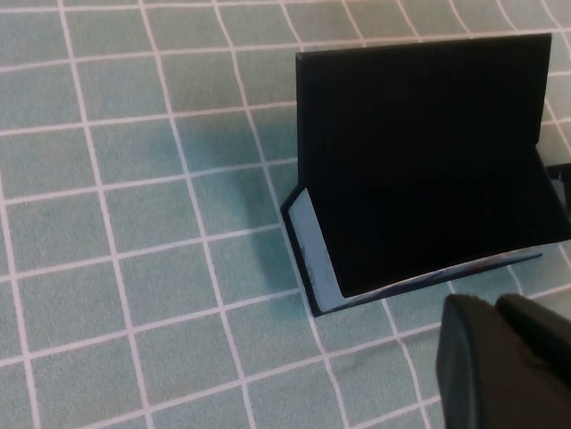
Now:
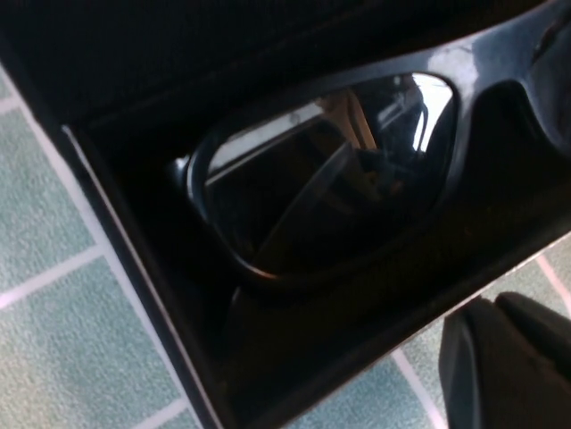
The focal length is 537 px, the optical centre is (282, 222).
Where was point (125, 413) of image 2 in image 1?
[278, 286]
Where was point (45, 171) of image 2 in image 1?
[267, 192]
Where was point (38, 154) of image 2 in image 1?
[265, 185]
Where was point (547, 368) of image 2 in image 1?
on the gripper
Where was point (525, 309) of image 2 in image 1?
on the gripper
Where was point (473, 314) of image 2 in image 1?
on the gripper
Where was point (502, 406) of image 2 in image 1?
on the gripper
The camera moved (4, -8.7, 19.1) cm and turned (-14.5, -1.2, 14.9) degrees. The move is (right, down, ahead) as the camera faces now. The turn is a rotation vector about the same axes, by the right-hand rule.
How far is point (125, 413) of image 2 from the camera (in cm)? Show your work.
Match in image 1: (278, 286)
Lens distortion: small
Corrected for the turn = (278, 286) rotated by (14.5, 1.2, -14.9) degrees = (288, 148)
Shift in y = 148 - 413 = -265 px
Pixels from centre = 148 - 222 = -74 px
Depth = (focal length × move down - pixels from centre × move ahead) / shift = (537 × (-8.7) - (-74) × 19.1) / (-265) = (-4671.9 - (-1413.4)) / (-265) = -3258.5 / (-265) = 12.3 cm
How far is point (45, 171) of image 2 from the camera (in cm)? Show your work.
Match in image 1: (267, 192)
Lens distortion: small
Corrected for the turn = (267, 192) rotated by (14.5, 1.2, -14.9) degrees = (252, 56)
Shift in x = 252 - 45 = 207 px
Pixels from centre = 252 - 282 = -30 px
Depth = (focal length × move right - pixels from centre × move ahead) / shift = (537 × 4 - (-30) × 19.1) / 207 = (2148 - (-573)) / 207 = 2721 / 207 = 13.1 cm
